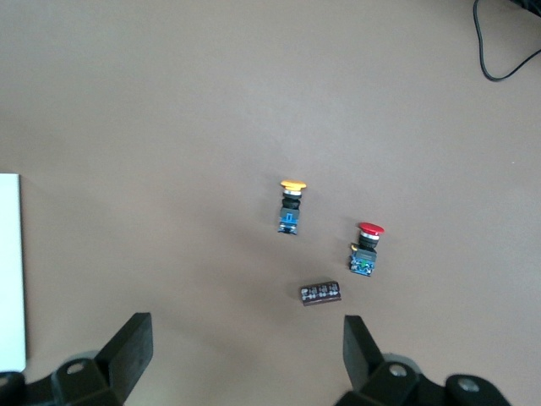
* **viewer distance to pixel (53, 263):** 571 mm
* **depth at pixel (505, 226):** 513 mm
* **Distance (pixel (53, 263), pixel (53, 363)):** 186 mm
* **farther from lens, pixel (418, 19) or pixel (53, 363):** pixel (53, 363)
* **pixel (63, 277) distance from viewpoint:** 572 mm
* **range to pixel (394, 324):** 542 mm
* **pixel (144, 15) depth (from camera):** 518 mm
